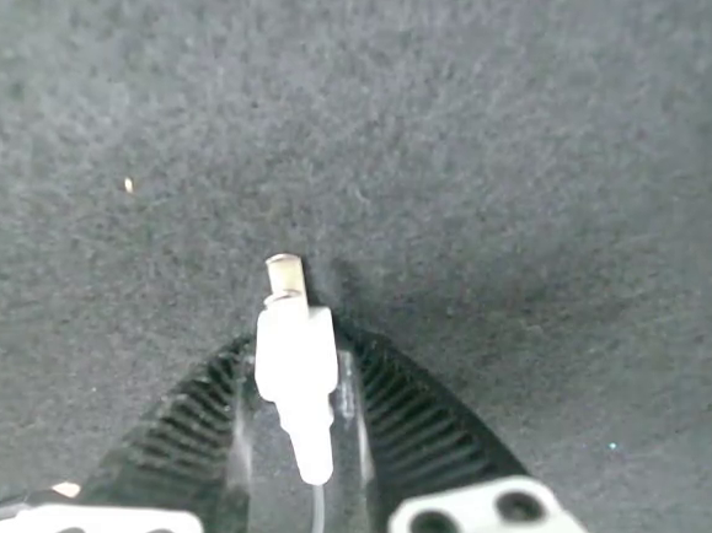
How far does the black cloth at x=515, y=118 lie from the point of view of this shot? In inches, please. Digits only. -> 4.4
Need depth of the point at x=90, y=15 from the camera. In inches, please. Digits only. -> 4.1
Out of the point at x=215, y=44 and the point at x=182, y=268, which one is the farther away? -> point at x=182, y=268
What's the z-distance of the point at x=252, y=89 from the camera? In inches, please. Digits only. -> 4.3
